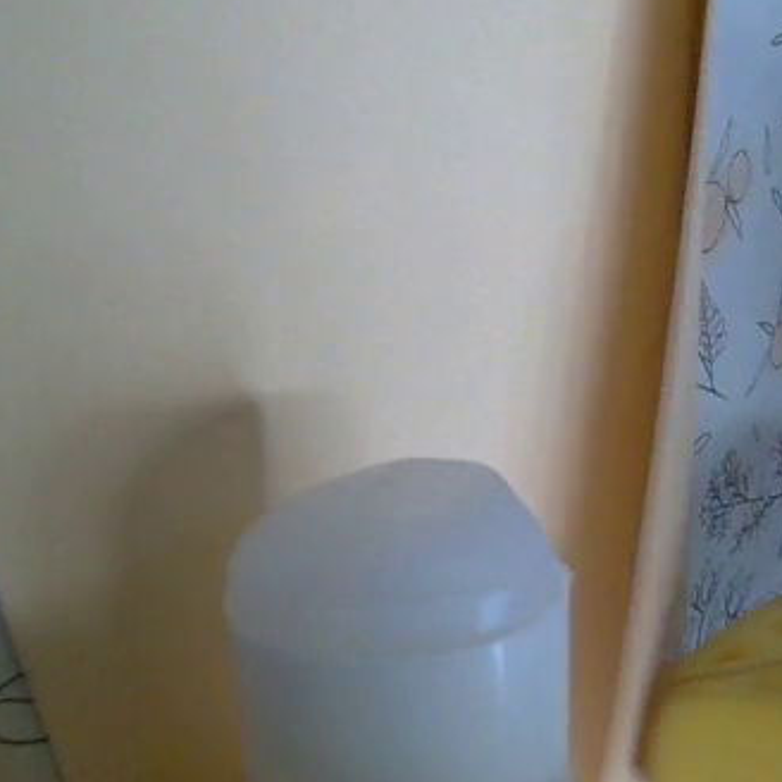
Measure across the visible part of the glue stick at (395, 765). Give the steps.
Actual size ≈ 2.2 cm
Edge pixels: (245, 771), (571, 760)
Apparent size = √((571 - 245)² + (771 - 760)²) = 326 px
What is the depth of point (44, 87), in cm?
6.1
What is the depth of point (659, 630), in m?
0.16
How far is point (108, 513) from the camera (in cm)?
7.2
